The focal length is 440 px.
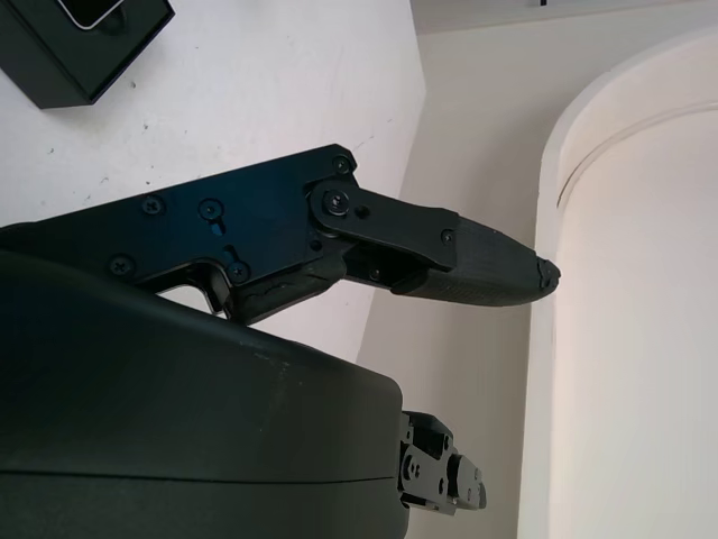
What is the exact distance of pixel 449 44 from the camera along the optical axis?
128.6 cm

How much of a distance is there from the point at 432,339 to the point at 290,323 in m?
0.47

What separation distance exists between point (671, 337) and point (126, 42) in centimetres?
85.5

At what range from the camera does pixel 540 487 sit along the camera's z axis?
53.8cm

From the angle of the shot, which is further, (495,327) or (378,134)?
(495,327)

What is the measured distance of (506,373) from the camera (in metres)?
0.81

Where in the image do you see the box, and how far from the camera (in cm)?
[79,39], 20.5 cm

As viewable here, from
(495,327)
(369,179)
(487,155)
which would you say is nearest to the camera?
(369,179)

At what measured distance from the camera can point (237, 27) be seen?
0.36m

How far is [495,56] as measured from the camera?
1205 millimetres

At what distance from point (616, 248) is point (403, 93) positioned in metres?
0.51

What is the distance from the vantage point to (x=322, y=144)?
515 mm

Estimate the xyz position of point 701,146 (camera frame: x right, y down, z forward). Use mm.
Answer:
(690, -258, 903)

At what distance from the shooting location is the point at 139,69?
10.98 inches

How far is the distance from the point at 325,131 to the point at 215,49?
0.19 m

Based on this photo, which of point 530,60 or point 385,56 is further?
point 530,60

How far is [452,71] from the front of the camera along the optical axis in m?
1.23

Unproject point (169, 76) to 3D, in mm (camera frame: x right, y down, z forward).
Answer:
(-137, -134, 302)
